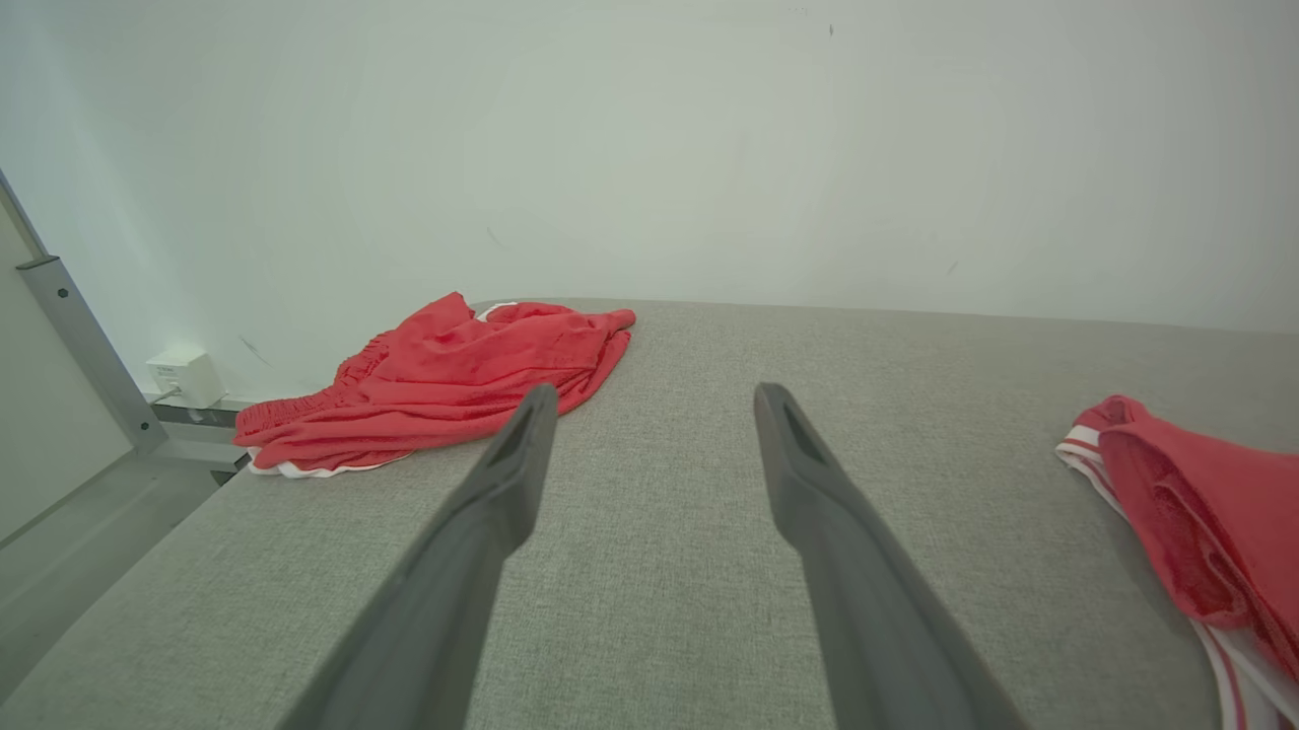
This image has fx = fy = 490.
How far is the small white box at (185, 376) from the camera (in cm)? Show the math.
Actual size ≈ 11.1 cm
Edges: (178, 344), (192, 408)
Size in the image = sqrt((192 - 178)^2 + (408 - 344)^2) = 66 px
Depth = focal length * actual size / size in the image = 490 * 11.1 / 66 = 82.4 cm
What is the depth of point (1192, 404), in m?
0.304
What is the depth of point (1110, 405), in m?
0.253
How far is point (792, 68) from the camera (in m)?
0.510
